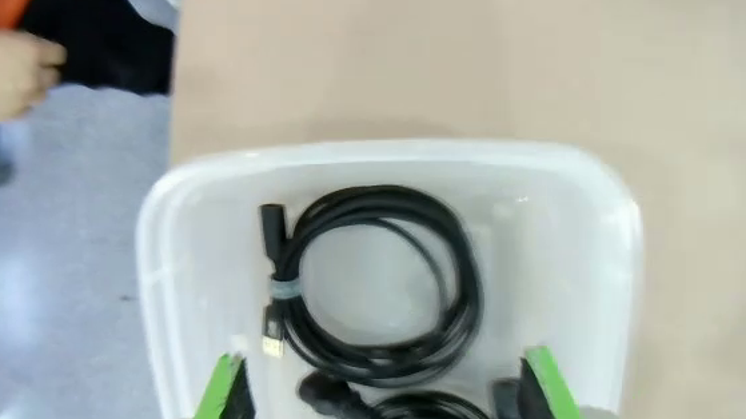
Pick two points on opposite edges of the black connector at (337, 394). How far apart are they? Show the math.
Actual size: about 2.3 cm
Edges: (330, 416), (342, 380)
Size in pixels = sqrt((342 - 330)^2 + (416 - 380)^2) = 38 px
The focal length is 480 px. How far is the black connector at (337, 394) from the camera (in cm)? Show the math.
Distance from the camera = focal length * actual size / size in pixels = 480 * 2.3 / 38 = 29.1 cm
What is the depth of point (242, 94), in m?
0.291
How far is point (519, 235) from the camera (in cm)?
28.8
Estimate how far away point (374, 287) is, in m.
0.301
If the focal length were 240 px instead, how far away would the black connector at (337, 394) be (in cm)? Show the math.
Distance from the camera = focal length * actual size / size in pixels = 240 * 2.3 / 38 = 14.5 cm
